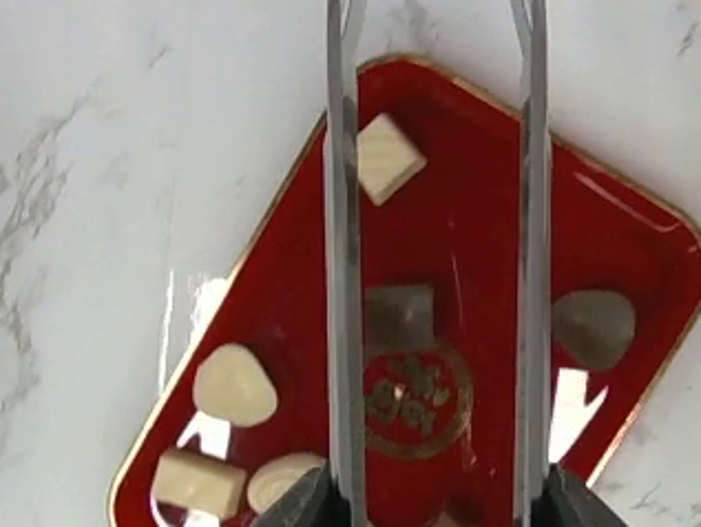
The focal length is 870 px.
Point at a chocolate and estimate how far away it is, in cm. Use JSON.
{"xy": [235, 384], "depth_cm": 35.0}
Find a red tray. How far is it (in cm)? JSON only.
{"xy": [454, 213], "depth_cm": 35.8}
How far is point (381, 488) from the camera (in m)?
0.370
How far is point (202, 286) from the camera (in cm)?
36.8
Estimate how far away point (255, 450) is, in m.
0.371
